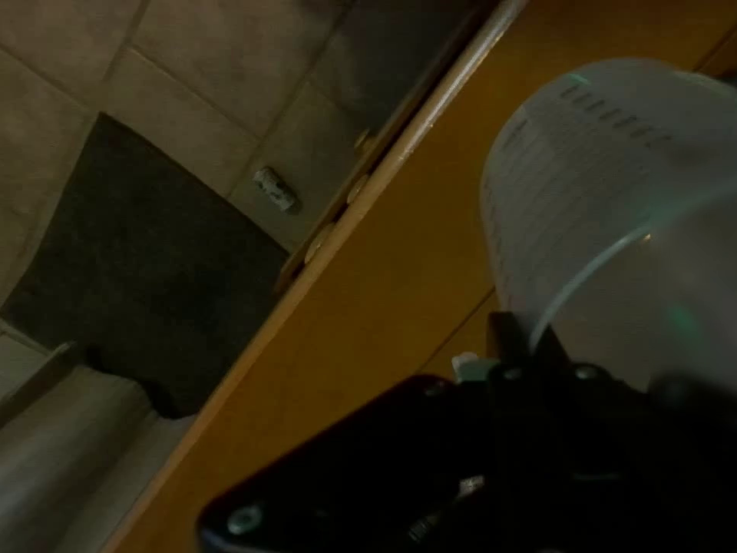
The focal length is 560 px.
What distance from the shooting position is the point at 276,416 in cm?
37.5

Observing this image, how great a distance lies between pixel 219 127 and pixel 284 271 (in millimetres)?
357

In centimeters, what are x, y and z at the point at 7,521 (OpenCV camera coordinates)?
(-67.3, 45.9, 112.2)

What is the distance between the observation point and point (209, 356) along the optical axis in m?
1.41

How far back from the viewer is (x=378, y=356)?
345mm

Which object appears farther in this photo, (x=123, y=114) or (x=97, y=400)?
(x=97, y=400)

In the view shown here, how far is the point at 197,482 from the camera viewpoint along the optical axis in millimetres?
410

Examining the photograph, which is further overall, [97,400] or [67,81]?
[97,400]

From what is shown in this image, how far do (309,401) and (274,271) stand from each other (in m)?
0.96

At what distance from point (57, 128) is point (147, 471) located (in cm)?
74.4

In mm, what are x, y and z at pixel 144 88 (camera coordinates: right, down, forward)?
(-439, -371, 1163)

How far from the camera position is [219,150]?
3.931ft

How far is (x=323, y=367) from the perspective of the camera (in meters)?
0.35

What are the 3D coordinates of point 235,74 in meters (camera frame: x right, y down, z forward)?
(-0.256, -0.394, 1.128)

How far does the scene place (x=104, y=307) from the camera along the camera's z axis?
1.39 meters

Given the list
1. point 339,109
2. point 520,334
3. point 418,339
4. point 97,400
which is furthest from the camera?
point 97,400

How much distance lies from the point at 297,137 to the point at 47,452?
82.3 cm

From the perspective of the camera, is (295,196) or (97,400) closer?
(295,196)

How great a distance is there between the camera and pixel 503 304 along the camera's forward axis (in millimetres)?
170

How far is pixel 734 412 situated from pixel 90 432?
1399mm

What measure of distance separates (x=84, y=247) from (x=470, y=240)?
1.24 m

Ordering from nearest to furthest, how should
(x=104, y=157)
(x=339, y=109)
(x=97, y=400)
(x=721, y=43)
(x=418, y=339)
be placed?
(x=721, y=43), (x=418, y=339), (x=339, y=109), (x=104, y=157), (x=97, y=400)

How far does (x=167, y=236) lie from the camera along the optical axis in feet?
4.26
